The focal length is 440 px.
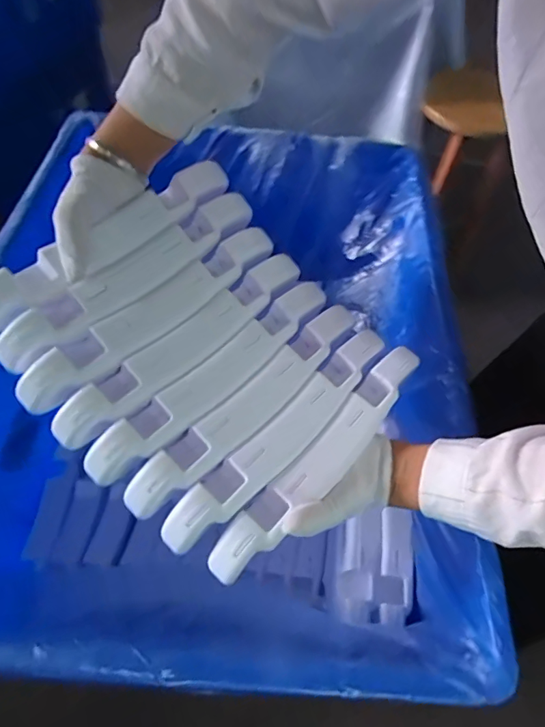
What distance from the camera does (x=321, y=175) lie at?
72.1 cm

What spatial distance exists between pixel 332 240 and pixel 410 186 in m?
0.17

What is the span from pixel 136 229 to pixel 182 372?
13.6 centimetres

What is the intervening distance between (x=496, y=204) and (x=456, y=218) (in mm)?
110

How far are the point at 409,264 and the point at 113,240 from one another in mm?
410

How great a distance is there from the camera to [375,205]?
2.269 feet

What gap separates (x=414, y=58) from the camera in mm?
1035

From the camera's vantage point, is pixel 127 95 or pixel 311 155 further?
pixel 311 155

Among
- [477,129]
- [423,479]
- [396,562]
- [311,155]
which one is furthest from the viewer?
[477,129]

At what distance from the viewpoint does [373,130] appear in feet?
4.00

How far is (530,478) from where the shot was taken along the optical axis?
0.30m

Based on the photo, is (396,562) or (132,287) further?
(396,562)

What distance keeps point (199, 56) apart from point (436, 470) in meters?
0.37

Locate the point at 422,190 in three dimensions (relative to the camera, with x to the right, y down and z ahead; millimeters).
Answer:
(216, -249, 627)

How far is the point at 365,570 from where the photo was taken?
0.49 meters

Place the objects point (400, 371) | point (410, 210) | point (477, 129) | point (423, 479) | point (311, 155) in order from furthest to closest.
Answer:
point (477, 129), point (311, 155), point (410, 210), point (400, 371), point (423, 479)

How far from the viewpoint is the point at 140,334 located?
360mm

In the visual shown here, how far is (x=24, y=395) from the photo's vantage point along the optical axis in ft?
1.13

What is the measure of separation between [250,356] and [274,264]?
0.10 metres

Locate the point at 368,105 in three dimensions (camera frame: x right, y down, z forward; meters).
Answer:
(0.256, -0.687, 1.163)

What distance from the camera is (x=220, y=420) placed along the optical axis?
1.163ft

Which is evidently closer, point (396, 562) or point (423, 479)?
point (423, 479)

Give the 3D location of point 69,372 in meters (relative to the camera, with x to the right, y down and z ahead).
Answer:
(-0.157, 0.007, 0.336)
